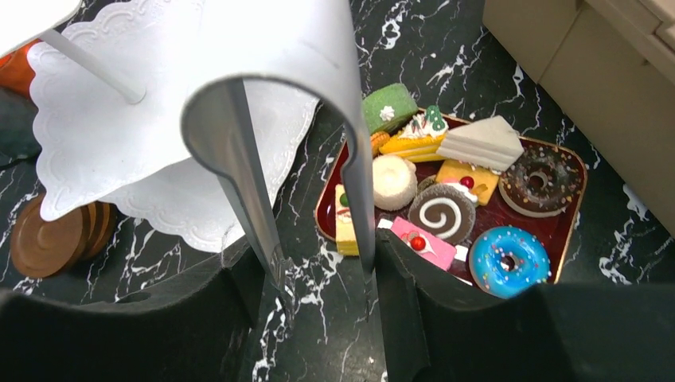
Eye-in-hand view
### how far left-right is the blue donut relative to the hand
Right: 16.2 centimeters

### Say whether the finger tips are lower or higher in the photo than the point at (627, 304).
Higher

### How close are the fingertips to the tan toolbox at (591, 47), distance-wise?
Approx. 27.5 centimeters

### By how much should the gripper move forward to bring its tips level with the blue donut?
Approx. 8.5 centimeters

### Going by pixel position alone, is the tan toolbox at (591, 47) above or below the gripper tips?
Above

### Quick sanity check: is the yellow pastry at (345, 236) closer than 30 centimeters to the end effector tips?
Yes

